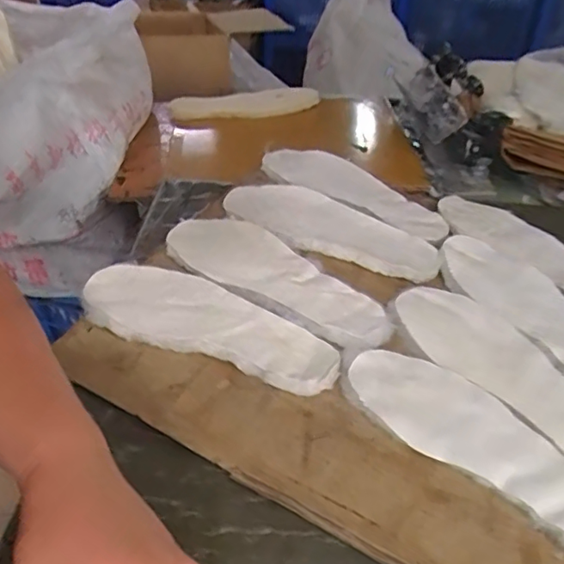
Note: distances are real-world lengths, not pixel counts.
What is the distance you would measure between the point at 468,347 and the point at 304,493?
0.747 ft

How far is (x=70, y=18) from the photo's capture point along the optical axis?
97.1 cm

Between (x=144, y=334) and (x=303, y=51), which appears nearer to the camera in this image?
(x=144, y=334)

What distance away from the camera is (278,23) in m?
1.320

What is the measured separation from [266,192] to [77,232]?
1.045ft

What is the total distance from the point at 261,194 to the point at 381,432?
1.137 ft

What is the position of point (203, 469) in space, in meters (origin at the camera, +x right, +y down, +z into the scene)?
(-0.067, 0.159, 0.463)

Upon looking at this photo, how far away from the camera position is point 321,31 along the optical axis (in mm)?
1401

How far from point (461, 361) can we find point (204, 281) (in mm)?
279

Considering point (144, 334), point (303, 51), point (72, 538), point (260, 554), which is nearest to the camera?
point (72, 538)

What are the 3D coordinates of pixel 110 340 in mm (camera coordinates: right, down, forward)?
(-173, 59, 551)

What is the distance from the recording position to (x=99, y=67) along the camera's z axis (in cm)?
86.0

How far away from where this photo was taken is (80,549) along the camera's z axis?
0.902 ft

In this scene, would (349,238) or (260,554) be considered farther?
(349,238)

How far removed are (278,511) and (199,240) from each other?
322 millimetres

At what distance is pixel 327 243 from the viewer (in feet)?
2.145

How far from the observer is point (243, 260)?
0.625m

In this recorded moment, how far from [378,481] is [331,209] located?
1.153ft

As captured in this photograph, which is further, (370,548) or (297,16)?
(297,16)

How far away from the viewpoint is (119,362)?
21.05 inches

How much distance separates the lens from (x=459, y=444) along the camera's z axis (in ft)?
1.540

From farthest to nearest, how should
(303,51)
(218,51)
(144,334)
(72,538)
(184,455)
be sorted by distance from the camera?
(303,51) > (218,51) > (144,334) > (184,455) > (72,538)

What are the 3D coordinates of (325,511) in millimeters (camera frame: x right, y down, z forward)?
(35, 184, 439)
